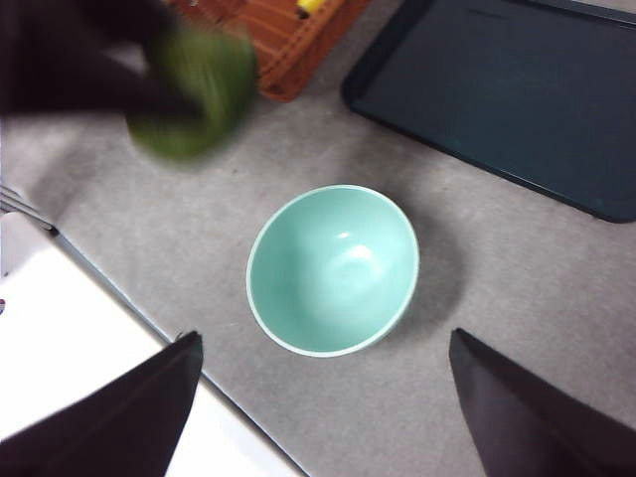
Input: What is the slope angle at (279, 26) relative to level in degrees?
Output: 3 degrees
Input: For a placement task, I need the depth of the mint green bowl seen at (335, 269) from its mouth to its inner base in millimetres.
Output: 53 mm
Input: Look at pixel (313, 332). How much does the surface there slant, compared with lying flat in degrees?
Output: 61 degrees
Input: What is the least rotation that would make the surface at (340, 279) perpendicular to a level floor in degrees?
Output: 87 degrees
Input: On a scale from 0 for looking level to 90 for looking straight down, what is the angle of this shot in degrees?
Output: 60 degrees
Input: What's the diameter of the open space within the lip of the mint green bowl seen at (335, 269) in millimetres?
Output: 113 mm
